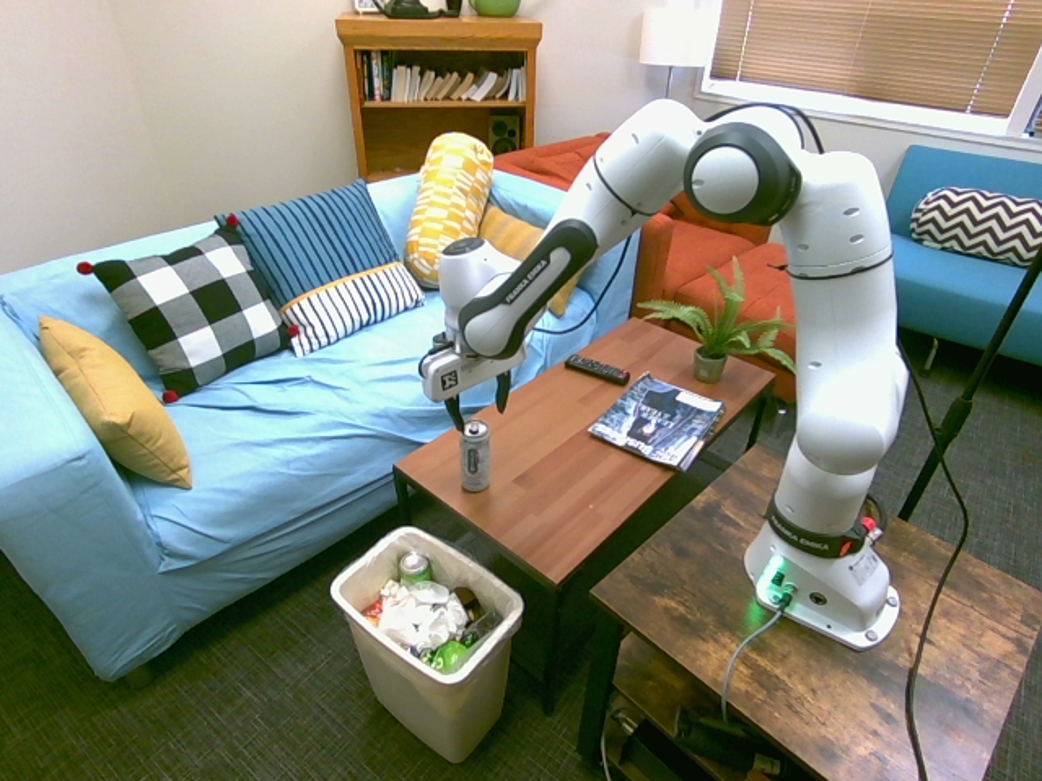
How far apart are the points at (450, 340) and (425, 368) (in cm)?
6.0
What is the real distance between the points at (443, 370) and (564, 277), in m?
0.309
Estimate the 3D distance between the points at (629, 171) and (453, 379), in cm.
46.5
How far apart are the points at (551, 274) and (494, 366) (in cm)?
31.9
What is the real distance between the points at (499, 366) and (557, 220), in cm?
36.6
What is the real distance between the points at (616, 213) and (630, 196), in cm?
3.0
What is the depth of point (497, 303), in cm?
87.8
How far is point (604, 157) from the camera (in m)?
0.785
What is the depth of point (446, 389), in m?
1.080
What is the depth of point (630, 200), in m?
0.785
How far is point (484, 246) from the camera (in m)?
0.974
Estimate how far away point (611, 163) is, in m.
0.776
